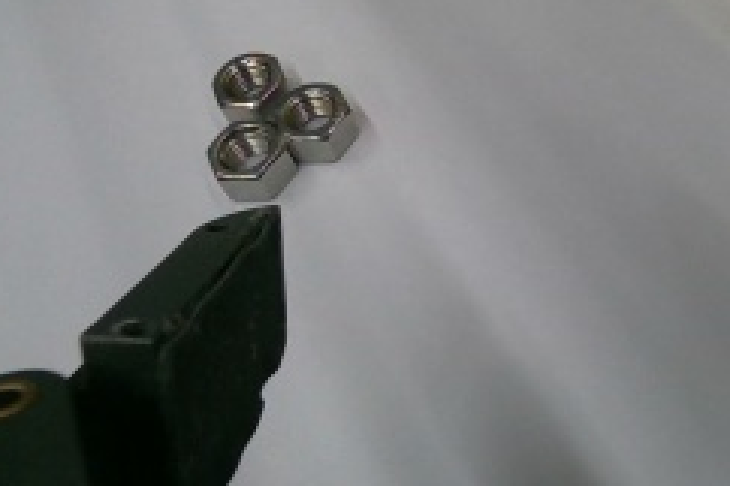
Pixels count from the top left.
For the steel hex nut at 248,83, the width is 0.020 metres.
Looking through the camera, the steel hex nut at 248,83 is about 0.204 metres away.
